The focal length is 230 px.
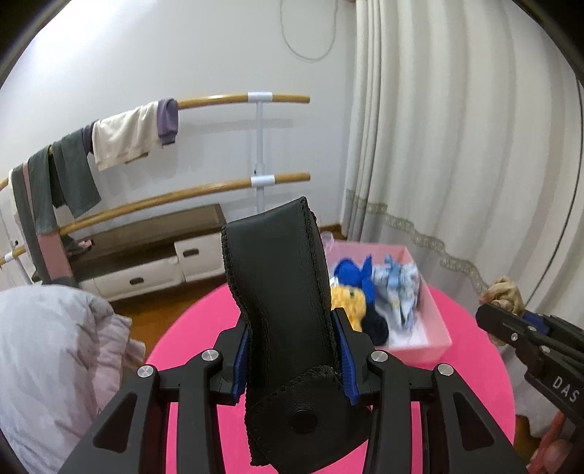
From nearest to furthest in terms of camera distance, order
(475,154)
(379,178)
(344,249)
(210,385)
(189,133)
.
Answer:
(210,385) < (344,249) < (475,154) < (189,133) < (379,178)

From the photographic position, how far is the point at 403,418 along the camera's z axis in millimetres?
44

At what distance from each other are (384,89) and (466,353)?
4.442ft

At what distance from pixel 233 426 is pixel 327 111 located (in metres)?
1.776

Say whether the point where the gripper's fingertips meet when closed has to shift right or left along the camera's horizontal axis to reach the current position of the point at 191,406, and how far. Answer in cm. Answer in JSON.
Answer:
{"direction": "left", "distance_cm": 2.8}

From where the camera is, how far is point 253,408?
0.081 metres

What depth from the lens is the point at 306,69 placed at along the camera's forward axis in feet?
3.803

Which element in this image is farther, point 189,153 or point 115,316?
point 189,153

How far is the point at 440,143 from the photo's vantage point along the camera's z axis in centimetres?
83.9

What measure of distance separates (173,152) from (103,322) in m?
1.108

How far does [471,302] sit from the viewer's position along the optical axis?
0.874 metres

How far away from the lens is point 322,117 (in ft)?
4.720

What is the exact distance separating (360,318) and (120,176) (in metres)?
1.526

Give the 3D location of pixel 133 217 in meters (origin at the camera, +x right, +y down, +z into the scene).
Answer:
(-1.059, -0.246, 1.251)

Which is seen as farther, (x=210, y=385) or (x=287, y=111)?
(x=287, y=111)

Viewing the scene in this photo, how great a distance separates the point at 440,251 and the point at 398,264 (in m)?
0.929

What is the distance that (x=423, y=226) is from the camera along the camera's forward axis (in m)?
1.105

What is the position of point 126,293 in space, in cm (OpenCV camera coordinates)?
(-103.4, 24.9, 114.5)

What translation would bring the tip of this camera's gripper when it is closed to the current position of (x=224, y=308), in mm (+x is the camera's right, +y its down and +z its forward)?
(-113, 57, 235)

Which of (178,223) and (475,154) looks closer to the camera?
(475,154)

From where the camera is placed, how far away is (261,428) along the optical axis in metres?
0.076

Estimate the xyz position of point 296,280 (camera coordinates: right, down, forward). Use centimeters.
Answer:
(0.2, 1.1, 9.7)

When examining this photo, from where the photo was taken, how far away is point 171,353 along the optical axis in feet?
0.937

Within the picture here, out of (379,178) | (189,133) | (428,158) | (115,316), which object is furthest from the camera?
(379,178)

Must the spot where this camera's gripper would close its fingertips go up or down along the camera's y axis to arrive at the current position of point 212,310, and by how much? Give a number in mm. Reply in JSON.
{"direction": "down", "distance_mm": 61}

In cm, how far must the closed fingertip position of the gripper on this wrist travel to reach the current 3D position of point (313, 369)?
4.8

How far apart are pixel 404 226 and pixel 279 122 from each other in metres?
1.063
